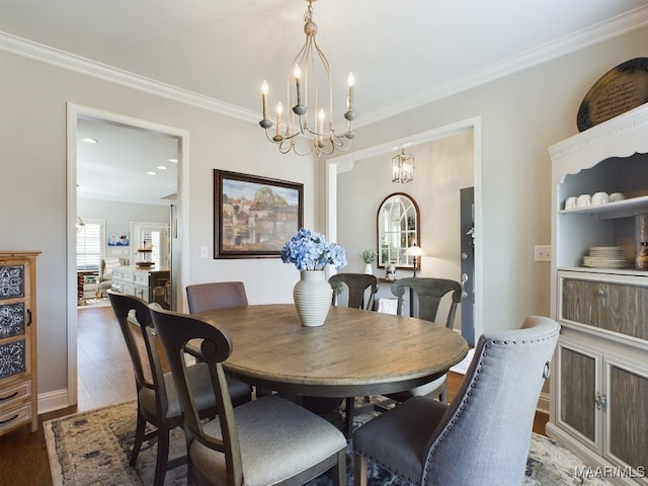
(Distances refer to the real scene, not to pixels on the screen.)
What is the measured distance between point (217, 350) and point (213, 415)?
2.90ft

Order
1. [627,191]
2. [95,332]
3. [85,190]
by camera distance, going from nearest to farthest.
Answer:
[627,191] → [95,332] → [85,190]

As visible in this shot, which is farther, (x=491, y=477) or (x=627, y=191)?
(x=627, y=191)

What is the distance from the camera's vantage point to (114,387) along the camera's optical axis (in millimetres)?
2904

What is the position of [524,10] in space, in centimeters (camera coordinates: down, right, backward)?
(-140, 121, -201)

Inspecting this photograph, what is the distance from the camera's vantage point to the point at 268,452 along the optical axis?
3.62ft

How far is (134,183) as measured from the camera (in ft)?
23.2

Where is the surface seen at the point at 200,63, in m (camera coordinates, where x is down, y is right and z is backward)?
(-1.40, -0.96, -2.59)

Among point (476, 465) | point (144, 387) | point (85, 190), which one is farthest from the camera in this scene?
point (85, 190)

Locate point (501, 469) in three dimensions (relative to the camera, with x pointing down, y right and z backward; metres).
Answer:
(0.70, 0.55, -1.03)

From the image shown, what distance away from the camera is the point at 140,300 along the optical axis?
4.56 ft

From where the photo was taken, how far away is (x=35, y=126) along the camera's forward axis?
2.43m

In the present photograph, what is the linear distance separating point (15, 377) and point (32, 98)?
192 cm

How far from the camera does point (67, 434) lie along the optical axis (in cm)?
211

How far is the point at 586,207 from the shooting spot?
1862 mm

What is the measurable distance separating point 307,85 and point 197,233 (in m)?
1.71

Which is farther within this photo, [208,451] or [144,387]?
[144,387]

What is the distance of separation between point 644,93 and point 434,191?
296 cm

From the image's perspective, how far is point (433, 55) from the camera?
2.49 meters

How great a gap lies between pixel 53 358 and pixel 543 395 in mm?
3626

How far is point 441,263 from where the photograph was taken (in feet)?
15.5

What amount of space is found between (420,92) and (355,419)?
2801 millimetres

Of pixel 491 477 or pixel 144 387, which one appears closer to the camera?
pixel 491 477
